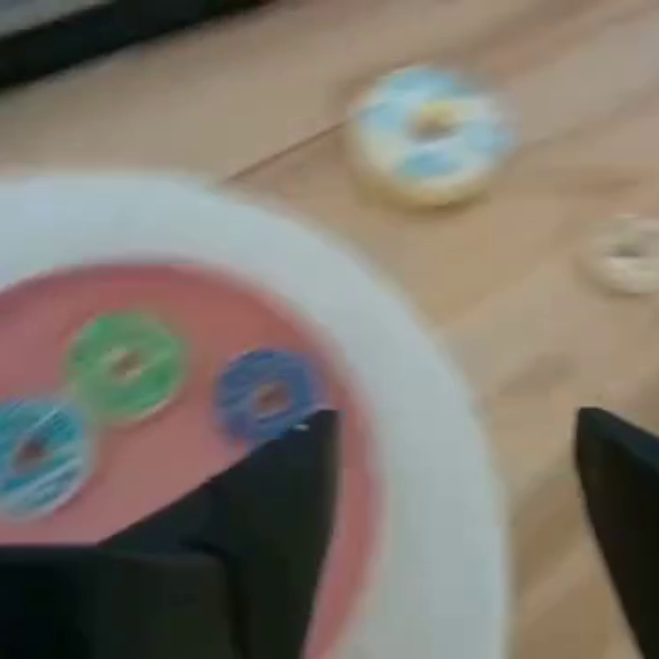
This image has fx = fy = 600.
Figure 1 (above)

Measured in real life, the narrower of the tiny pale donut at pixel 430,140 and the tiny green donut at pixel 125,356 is the tiny green donut.
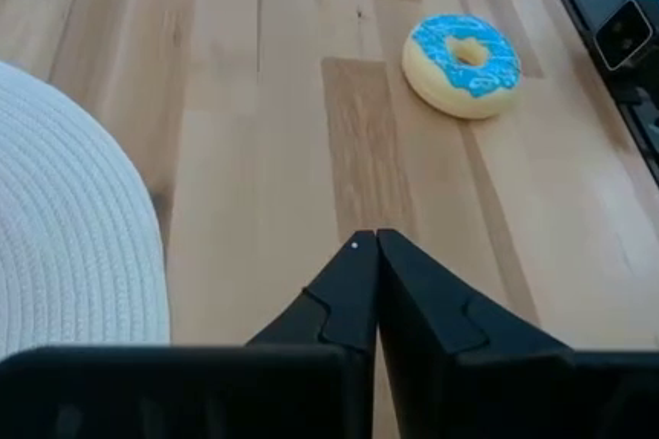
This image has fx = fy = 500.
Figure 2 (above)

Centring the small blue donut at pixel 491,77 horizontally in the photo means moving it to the left.
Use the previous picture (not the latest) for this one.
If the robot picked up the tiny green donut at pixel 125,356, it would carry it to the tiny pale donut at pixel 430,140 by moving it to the right in the frame.
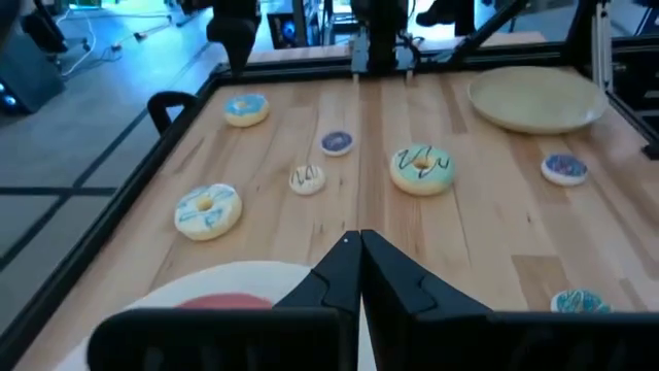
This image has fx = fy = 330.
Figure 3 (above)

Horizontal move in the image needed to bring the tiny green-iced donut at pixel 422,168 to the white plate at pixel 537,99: right.
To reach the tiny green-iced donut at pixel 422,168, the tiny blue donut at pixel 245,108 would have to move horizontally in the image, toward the right.
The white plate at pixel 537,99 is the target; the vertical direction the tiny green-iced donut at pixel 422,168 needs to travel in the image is up.
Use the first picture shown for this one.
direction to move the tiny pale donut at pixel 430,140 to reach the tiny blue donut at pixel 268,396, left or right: left
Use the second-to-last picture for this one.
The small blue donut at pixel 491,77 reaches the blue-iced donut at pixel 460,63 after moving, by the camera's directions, 18 mm to the left, 11 mm up and 9 mm forward.
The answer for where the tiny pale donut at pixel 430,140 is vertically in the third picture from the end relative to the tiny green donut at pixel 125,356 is up.
